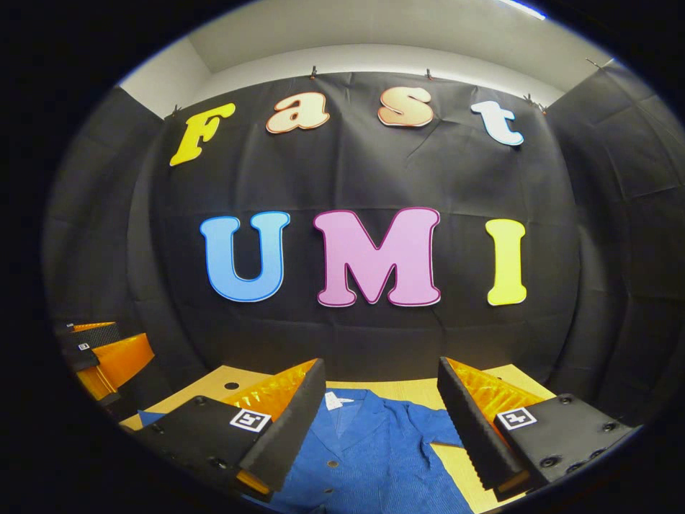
What distance separates the point at <498, 163> from the point at <562, 266> (centimetres)?
Answer:
49.5
Please report the distance between the lens and the point at <452, 303>. I need it in centimetres.
Answer:
59.3
Can you measure the point at <452, 303> to the point at <227, 179> (centimetres)?
Answer:
85.9
Estimate the distance from the camera to the point at <227, 179>. I need it in centimetres.
Answer:
69.5
depth of the point at <256, 205>
I need it in centimetres.
Answer:
68.3
